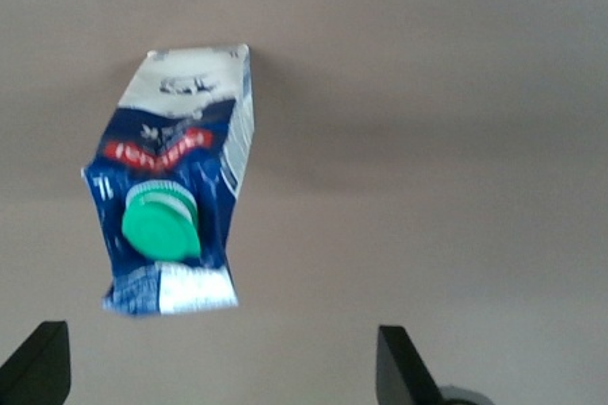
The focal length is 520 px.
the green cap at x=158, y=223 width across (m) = 0.03
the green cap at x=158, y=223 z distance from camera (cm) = 21
